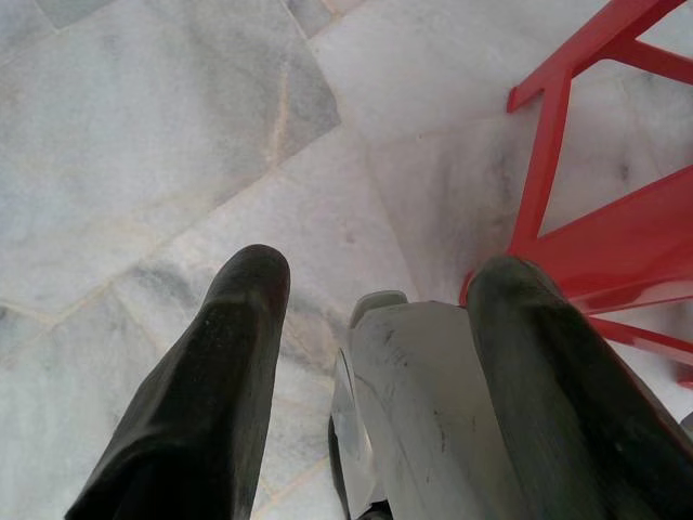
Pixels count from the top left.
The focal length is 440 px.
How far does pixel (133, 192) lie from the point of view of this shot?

55.4 cm.

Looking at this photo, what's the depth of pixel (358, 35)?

60.2 cm.

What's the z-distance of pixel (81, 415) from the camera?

51.1 cm.

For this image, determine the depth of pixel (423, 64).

60.1 cm.

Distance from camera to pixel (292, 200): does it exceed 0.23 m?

Yes.

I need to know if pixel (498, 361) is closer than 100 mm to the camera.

Yes.

